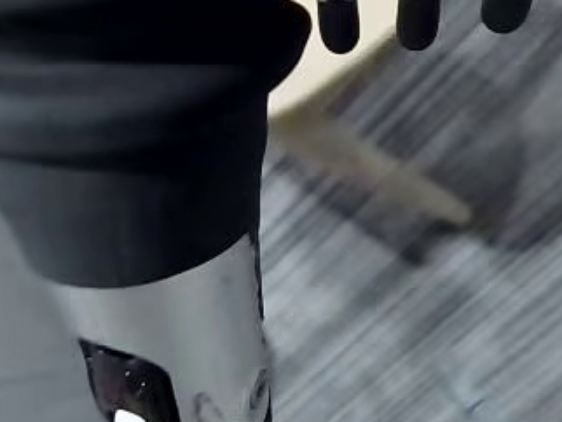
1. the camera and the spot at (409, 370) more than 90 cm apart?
Nope
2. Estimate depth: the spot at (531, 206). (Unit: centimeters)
55.9 cm
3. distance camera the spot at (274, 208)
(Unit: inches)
29.2 in
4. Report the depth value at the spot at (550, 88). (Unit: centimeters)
55.6 cm
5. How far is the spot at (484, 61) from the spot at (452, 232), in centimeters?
21.2 cm
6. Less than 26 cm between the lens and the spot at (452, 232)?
Nope
